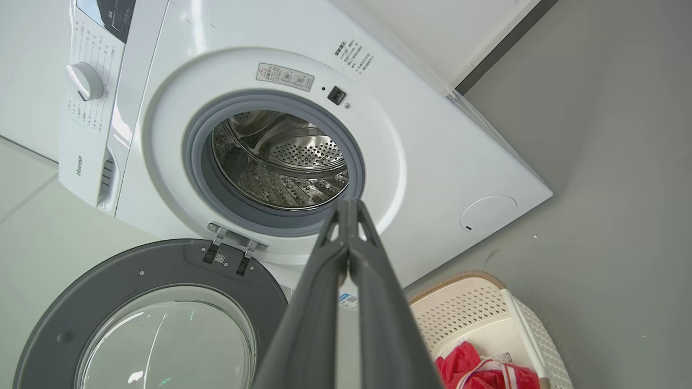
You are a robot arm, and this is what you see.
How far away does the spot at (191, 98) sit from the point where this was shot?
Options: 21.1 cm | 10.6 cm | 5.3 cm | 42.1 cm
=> 42.1 cm
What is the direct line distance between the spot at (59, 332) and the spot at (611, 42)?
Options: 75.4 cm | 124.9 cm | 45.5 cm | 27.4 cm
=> 124.9 cm
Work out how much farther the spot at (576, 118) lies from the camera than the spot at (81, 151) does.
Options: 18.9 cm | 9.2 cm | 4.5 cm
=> 9.2 cm
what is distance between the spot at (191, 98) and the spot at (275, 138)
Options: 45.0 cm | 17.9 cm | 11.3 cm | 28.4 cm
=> 45.0 cm
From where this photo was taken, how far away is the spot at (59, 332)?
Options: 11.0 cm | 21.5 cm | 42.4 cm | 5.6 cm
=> 42.4 cm
